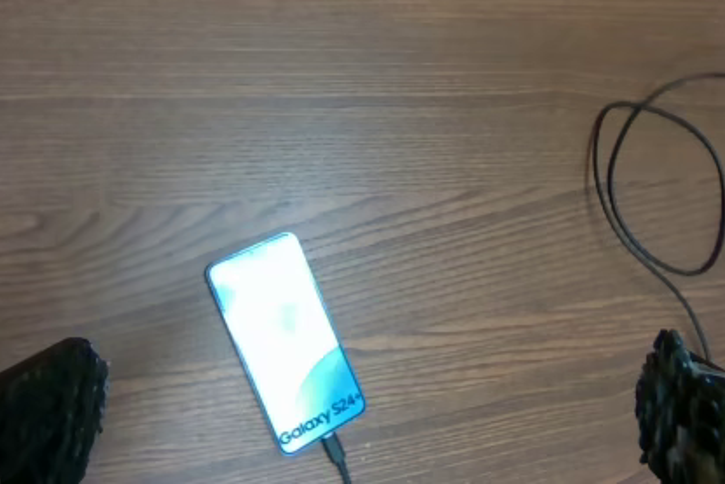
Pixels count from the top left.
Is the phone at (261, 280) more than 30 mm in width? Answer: yes
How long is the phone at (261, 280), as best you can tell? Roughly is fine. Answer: approx. 6 in
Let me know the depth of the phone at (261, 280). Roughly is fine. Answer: approx. 18 in
